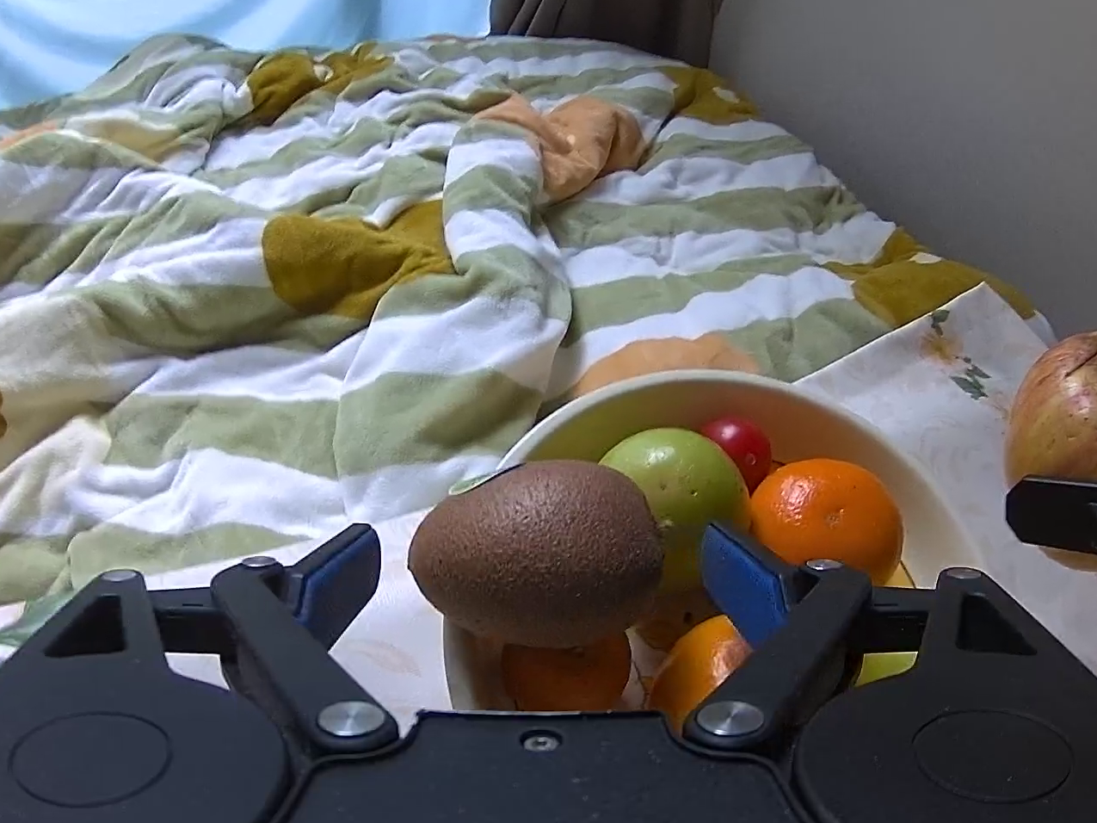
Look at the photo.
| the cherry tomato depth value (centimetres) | 22 |
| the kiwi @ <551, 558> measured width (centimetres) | 6 |
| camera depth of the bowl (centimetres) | 23 |
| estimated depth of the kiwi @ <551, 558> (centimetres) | 14 |
